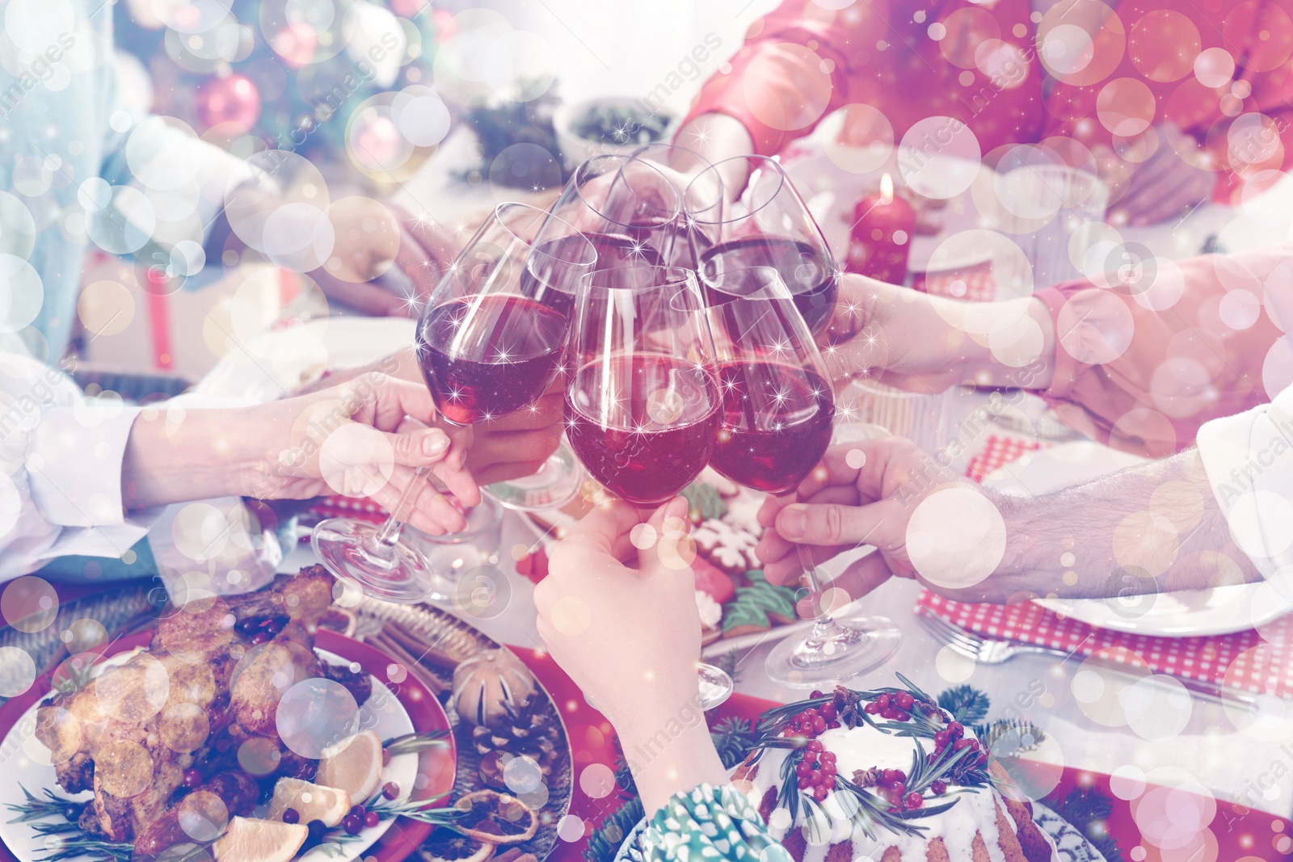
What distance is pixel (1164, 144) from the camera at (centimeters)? 99.2
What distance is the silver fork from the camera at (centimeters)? 55.0
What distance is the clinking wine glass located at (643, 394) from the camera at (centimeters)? 45.1
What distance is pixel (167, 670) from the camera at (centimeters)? 47.7
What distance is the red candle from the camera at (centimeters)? 73.3
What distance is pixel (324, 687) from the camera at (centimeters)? 49.8
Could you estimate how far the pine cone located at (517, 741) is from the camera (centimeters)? 49.4
